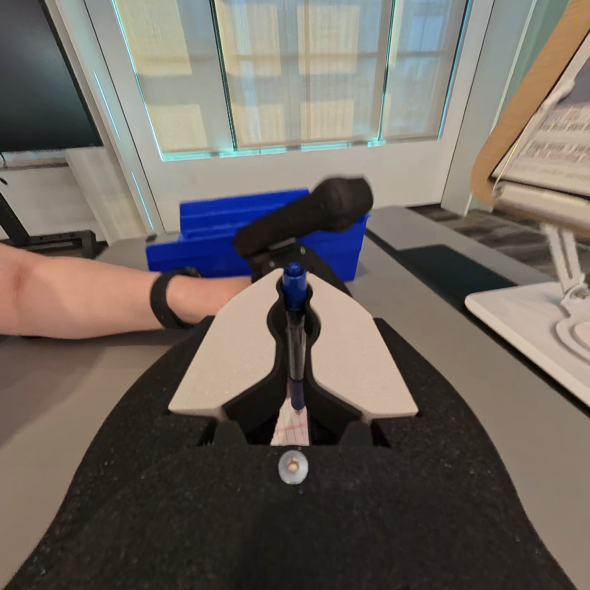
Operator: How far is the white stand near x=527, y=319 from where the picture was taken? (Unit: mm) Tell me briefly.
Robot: It's roughly 287 millimetres from the lens.
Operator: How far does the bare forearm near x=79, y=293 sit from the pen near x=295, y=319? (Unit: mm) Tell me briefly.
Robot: Around 278 millimetres.
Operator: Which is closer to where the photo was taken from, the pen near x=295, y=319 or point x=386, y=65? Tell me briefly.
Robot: It looks like the pen near x=295, y=319 is nearer.
